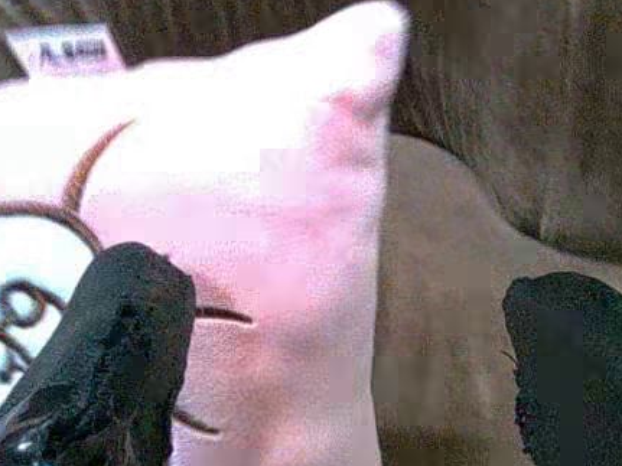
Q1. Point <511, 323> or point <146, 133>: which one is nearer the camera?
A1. point <511, 323>

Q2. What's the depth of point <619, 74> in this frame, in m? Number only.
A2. 0.321

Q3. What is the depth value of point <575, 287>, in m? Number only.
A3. 0.090

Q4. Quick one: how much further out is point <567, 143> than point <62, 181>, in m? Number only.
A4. 0.213

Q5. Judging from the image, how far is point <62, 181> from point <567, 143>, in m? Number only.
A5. 0.313

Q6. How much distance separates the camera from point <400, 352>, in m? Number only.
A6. 0.353

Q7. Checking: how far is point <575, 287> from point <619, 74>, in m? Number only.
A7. 0.281

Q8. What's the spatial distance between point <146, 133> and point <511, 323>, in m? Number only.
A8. 0.104

